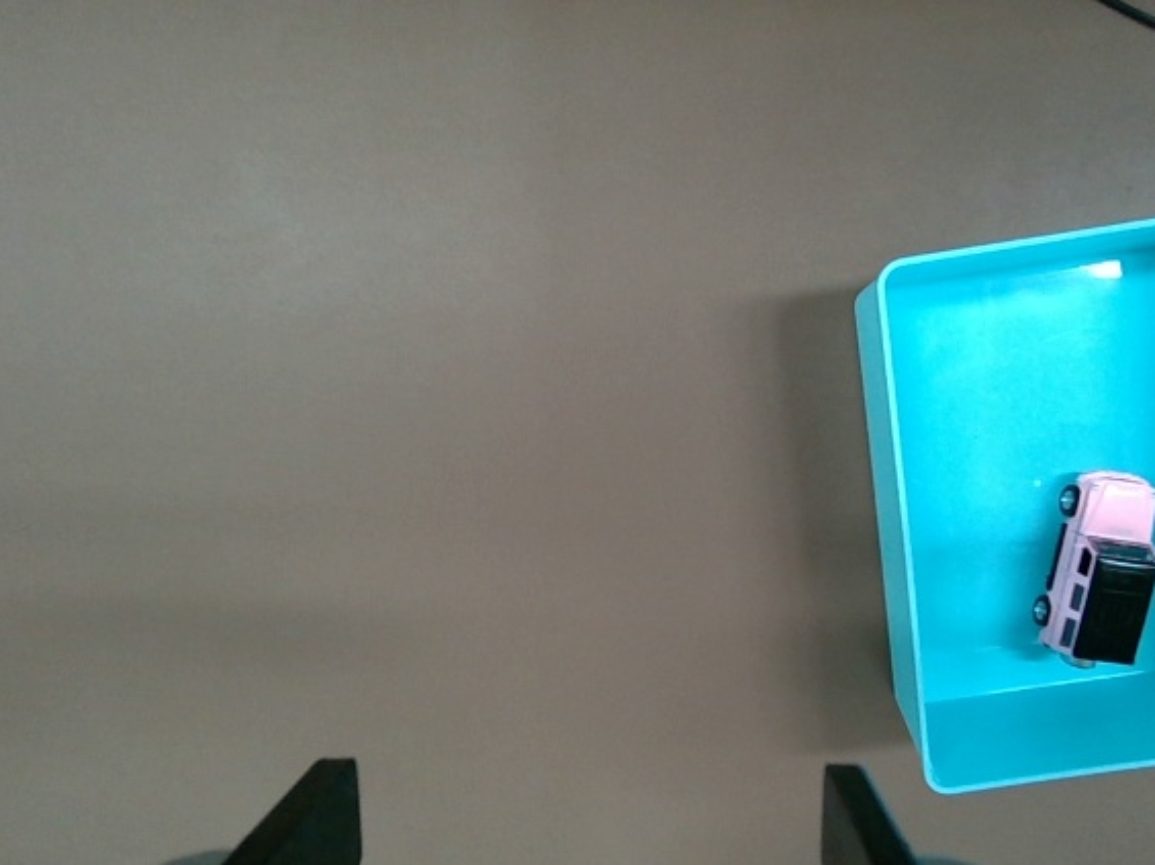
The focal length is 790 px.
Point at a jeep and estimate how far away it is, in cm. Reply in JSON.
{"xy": [1094, 573], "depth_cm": 50.9}
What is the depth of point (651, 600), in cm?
57.0
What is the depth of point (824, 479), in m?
0.55
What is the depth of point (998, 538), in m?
0.56
